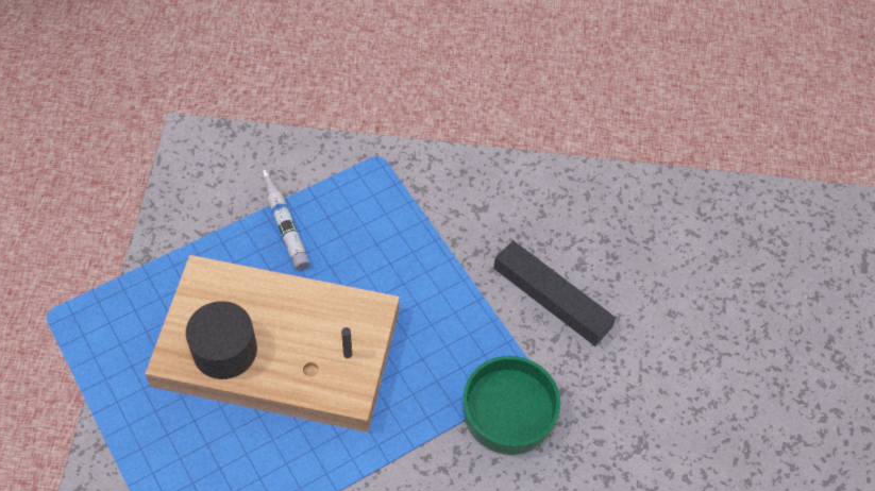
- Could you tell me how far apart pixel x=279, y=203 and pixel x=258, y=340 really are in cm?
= 14.9
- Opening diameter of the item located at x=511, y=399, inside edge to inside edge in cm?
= 7.5
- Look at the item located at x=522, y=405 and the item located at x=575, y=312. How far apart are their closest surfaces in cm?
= 6.0
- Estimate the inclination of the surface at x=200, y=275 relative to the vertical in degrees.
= 90
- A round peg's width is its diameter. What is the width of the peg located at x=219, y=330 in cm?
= 5.5
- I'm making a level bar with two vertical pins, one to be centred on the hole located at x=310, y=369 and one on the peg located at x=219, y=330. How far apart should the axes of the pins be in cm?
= 7.5
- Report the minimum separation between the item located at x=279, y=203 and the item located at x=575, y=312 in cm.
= 16.8
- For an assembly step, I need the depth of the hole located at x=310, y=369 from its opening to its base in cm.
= 0.8
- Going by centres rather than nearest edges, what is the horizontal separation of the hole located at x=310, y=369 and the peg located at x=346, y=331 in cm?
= 3.4
